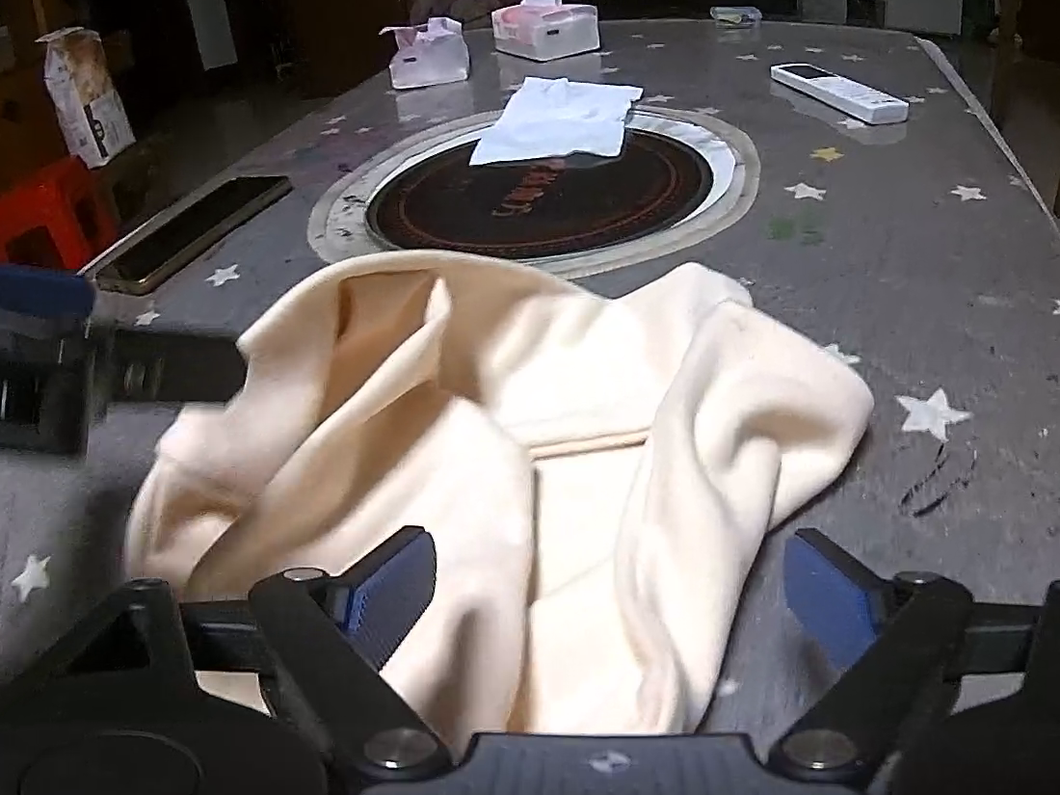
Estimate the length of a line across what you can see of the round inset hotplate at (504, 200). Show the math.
Real size: about 23.6 cm
Edges: (366, 213), (710, 183)
Size in the image = sqrt((710 - 366)^2 + (213 - 183)^2) = 345 px
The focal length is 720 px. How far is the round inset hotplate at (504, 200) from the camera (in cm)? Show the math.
Depth = focal length * real size / size in the image = 720 * 23.6 / 345 = 49.3 cm
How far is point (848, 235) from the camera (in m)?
0.39
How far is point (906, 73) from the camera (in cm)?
67.2
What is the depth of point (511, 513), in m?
0.22
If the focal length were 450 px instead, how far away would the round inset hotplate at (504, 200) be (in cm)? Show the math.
Depth = focal length * real size / size in the image = 450 * 23.6 / 345 = 30.8 cm
